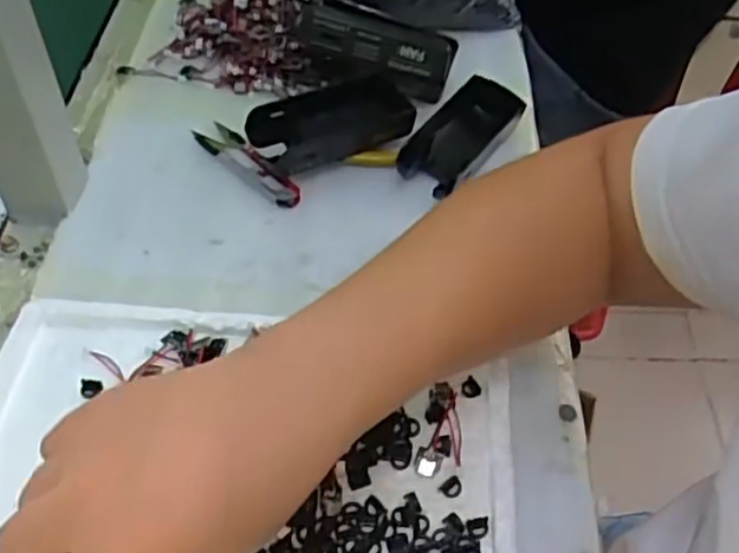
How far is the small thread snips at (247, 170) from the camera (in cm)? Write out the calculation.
Edge pixels: (193, 131), (293, 207)
True size ≈ 8.4 cm
Size in pixels = sqrt((293 - 193)^2 + (207 - 131)^2) = 126 px
Focal length ≈ 750 px
Depth = focal length * true size / size in pixels = 750 * 8.4 / 126 = 50.0 cm
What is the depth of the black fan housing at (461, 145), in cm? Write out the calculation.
Edge pixels: (405, 178), (500, 84)
True size ≈ 9.1 cm
Size in pixels = sqrt((500 - 405)^2 + (178 - 84)^2) = 134 px
Depth = focal length * true size / size in pixels = 750 * 9.1 / 134 = 50.9 cm
